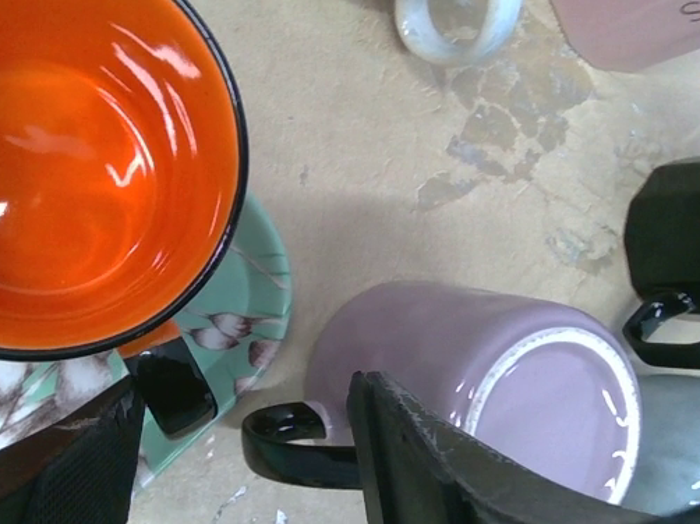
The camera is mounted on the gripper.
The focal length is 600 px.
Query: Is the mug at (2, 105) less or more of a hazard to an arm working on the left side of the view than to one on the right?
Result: More
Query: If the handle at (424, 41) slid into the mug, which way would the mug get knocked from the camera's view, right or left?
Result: Left
